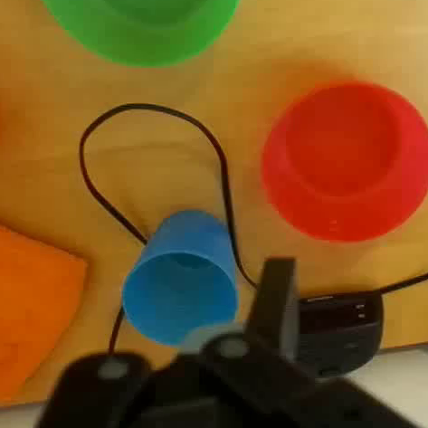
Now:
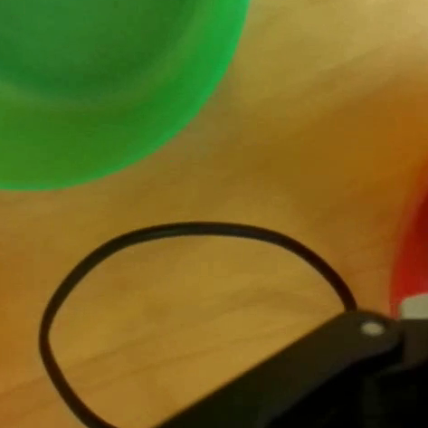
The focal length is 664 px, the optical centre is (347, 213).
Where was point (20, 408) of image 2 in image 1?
[65, 166]
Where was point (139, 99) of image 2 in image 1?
[172, 33]
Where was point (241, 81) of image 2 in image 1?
[220, 36]
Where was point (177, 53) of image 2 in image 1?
[194, 17]
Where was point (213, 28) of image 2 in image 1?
[215, 14]
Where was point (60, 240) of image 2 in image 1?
[112, 87]
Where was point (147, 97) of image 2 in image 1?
[175, 33]
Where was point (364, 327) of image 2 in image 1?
on the gripper
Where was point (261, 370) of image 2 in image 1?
on the gripper
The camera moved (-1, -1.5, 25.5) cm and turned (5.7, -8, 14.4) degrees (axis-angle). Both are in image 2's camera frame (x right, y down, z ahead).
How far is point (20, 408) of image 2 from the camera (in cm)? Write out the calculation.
Same point in image 1: (65, 166)
Lens distortion: small
Corrected for the turn = (65, 166) rotated by (-5.7, 8, -14.4) degrees = (173, 289)
Shift in x = 173 - 20 = 153 px
Pixels from centre = 173 - 347 = -174 px
Depth = (focal length * move right - pixels from centre * move ahead) / shift = (664 * (-1) - (-174) * 25.5) / 153 = (-664 - (-4437)) / 153 = 3773 / 153 = 24.7 cm
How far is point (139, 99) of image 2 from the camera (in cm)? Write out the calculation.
Same point in image 1: (172, 33)
Lens distortion: small
Corrected for the turn = (172, 33) rotated by (-5.7, 8, -14.4) degrees = (241, 141)
Shift in x = 241 - 139 = 102 px
Pixels from centre = 241 - 347 = -106 px
Depth = (focal length * move right - pixels from centre * move ahead) / shift = (664 * (-1) - (-106) * 25.5) / 102 = (-664 - (-2703)) / 102 = 2039 / 102 = 20.0 cm
